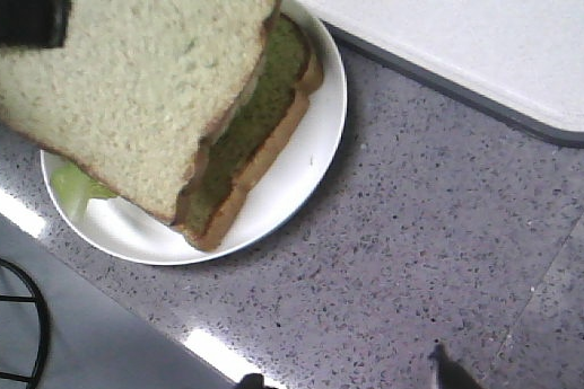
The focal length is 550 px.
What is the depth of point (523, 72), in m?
0.306
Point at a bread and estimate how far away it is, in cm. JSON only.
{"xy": [262, 126], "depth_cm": 30.7}
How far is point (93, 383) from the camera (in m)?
1.230
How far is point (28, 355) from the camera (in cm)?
125.4
